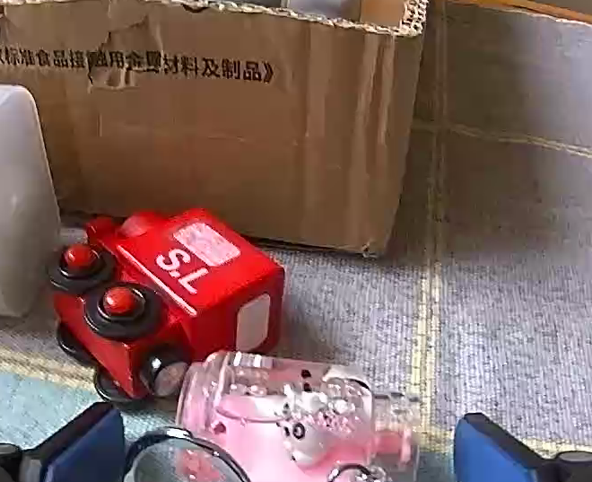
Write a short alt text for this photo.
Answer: A tipped-over red toy and a pink trinket lie on a patterned cloth in front of a cardboard box.
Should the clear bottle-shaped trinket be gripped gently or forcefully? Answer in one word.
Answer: Gently
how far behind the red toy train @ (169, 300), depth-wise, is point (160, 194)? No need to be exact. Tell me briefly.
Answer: Looks like 4 centimeters.
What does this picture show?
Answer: A red toy train lies tipped on its side on a grey cloth beside a clear and pink bottle-shaped trinket with a metal ring, with a cardboard box behind them and gripper fingers at the bottom edge.
